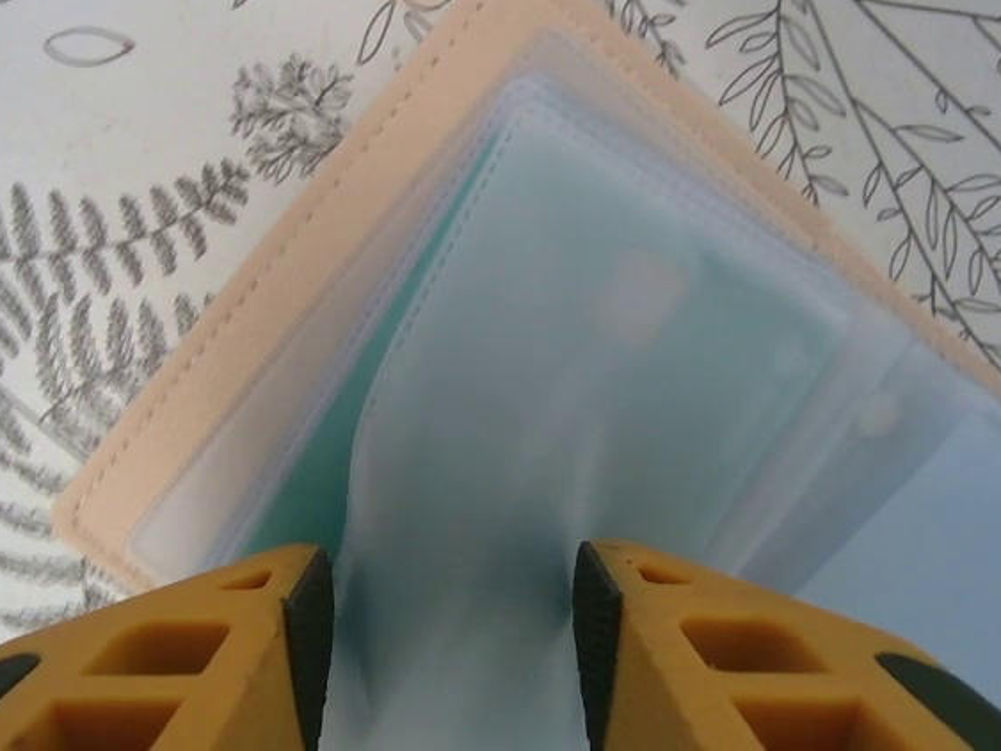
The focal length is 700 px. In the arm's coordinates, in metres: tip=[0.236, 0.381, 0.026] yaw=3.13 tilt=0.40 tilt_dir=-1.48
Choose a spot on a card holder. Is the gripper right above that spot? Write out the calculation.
Card holder: at (288, 237)
Going straight down, the gripper lands at: (456, 557)
Offset right in the picture: about -0.024 m
Offset up in the picture: about 0.047 m
Picture right, in the arm's axes = (cos(yaw), sin(yaw)) = (cos(3.13), sin(3.13)) = (-1.000, 0.012)
Picture up, in the arm's axes = (-sin(yaw), cos(yaw)) = (-0.012, -1.000)
Move = offset right * picture right + offset up * picture up = -0.024 * (-1.000, 0.012) + 0.047 * (-0.012, -1.000) = (0.023, -0.047) m
Target = tip + move = (0.236, 0.381) + (0.023, -0.047) = (0.259, 0.334) m
Length of the move = sqrt(0.023^2 + (-0.047)^2) = 0.052 m
Lined up (within 0.02 m)? 0.052 >= 0.02, so no
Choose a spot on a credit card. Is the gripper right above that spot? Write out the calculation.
Credit card: at (294, 493)
Going straight down, the gripper lands at: (456, 557)
Offset right in the picture: about -0.024 m
Offset up in the picture: about 0.009 m
Picture right, in the arm's axes = (cos(yaw), sin(yaw)) = (cos(3.13), sin(3.13)) = (-1.000, 0.012)
Picture up, in the arm's axes = (-sin(yaw), cos(yaw)) = (-0.012, -1.000)
Move = offset right * picture right + offset up * picture up = -0.024 * (-1.000, 0.012) + 0.009 * (-0.012, -1.000) = (0.024, -0.009) m
Target = tip + move = (0.236, 0.381) + (0.024, -0.009) = (0.260, 0.372) m
Length of the move = sqrt(0.024^2 + (-0.009)^2) = 0.026 m
Lined up (within 0.02 m)? 0.026 >= 0.02, so no
